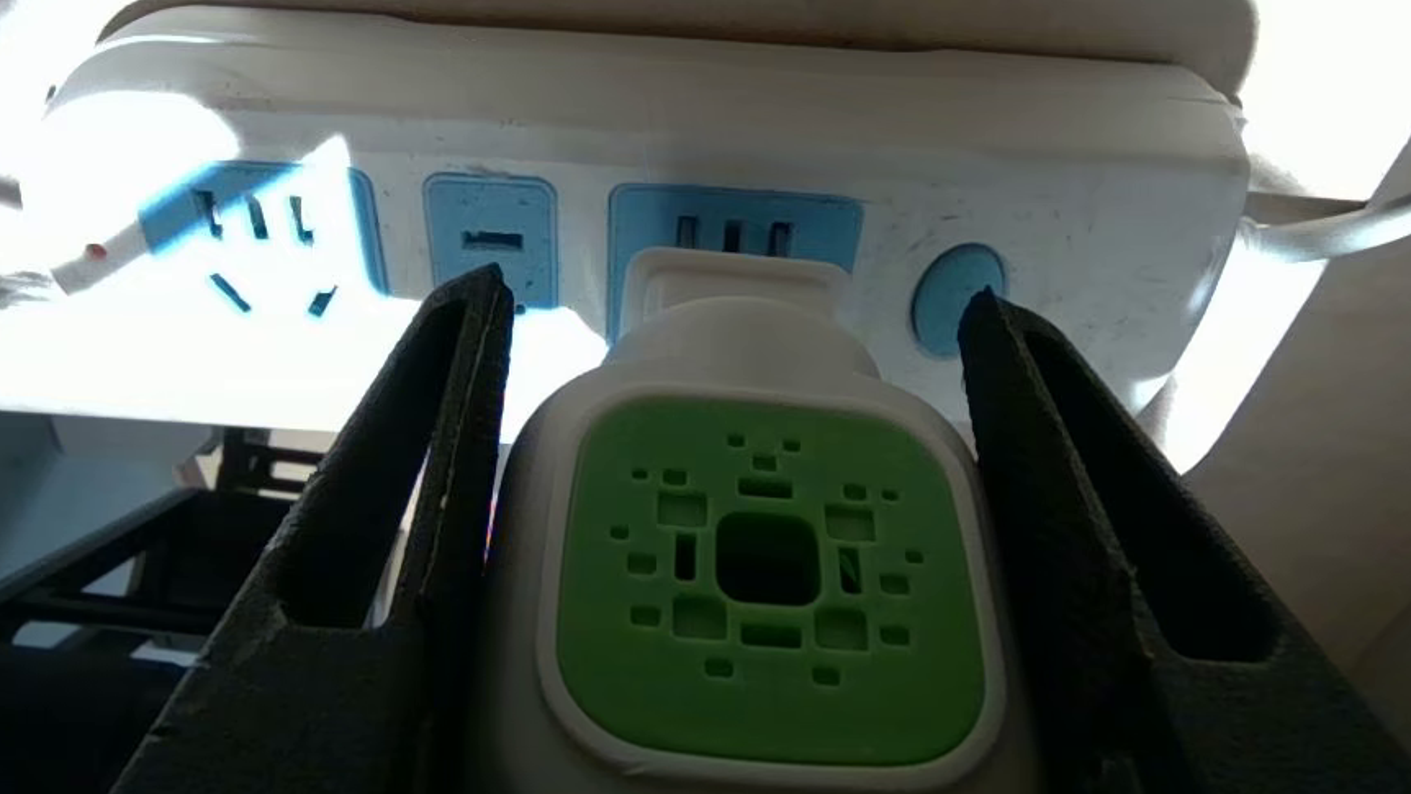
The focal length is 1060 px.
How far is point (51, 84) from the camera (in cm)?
16.6
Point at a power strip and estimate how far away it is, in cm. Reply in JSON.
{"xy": [531, 151], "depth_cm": 14.4}
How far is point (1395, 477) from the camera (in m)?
1.33
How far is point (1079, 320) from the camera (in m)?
0.16
